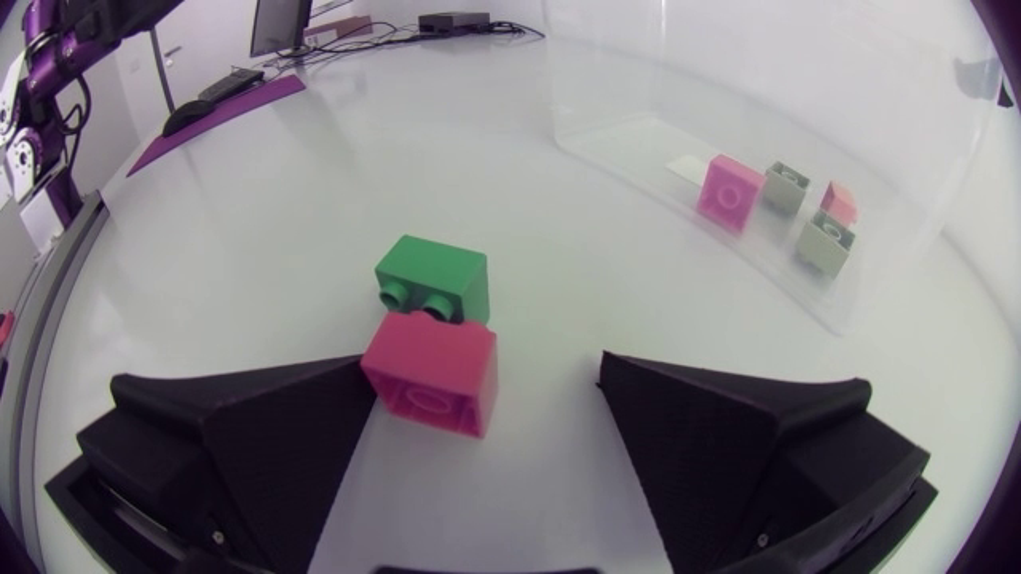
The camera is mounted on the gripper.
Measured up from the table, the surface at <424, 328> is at 0.032 m.
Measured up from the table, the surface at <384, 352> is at 0.031 m.
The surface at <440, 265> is 0.031 m above the table.
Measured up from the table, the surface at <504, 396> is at 0.000 m.
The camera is 0.109 m above the table.
